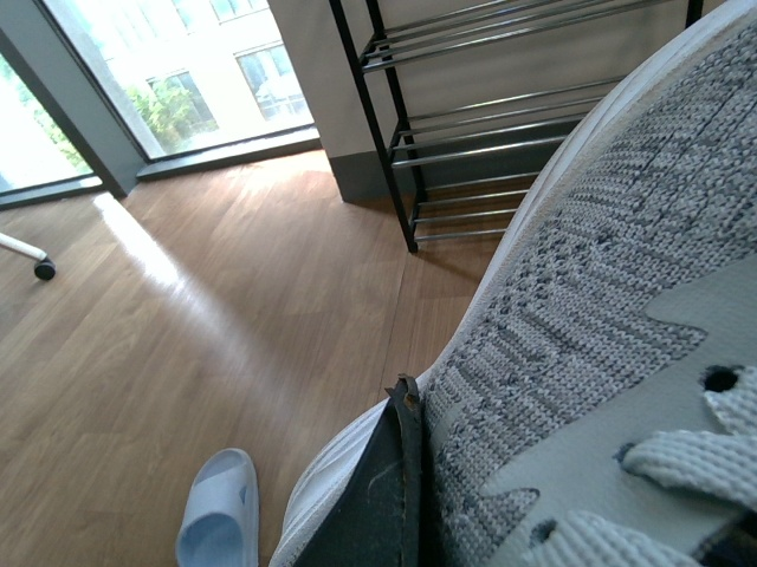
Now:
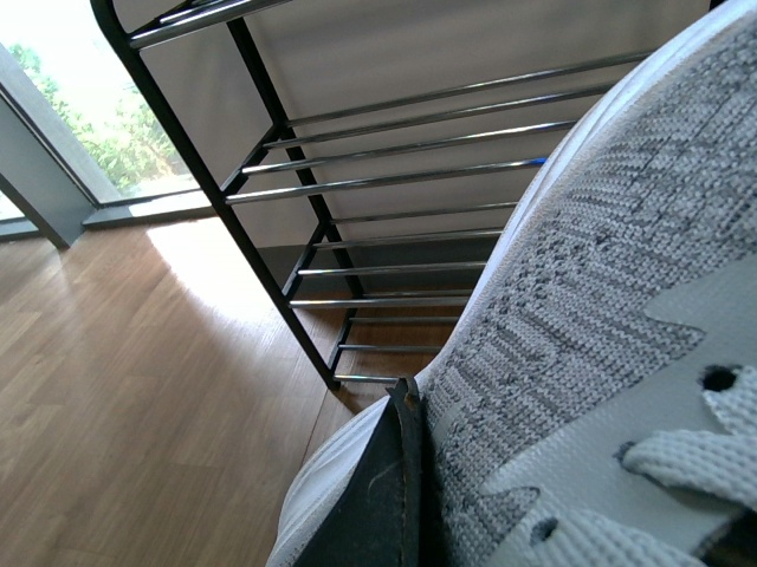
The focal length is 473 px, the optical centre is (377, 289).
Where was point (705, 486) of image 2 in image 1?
on the gripper
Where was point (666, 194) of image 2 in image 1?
on the gripper
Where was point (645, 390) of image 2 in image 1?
on the gripper
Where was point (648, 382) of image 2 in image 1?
on the gripper
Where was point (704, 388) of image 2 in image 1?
on the gripper
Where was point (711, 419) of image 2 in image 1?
on the gripper
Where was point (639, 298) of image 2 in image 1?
on the gripper
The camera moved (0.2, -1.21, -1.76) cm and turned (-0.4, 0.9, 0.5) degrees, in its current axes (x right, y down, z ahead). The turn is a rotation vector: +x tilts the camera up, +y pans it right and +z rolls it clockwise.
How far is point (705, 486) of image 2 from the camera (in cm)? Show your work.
Match in image 1: it moves with the camera, so can't triangulate
Depth ~ 5.6 cm
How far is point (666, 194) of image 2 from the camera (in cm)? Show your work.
Match in image 1: it moves with the camera, so can't triangulate
Depth ~ 7.4 cm
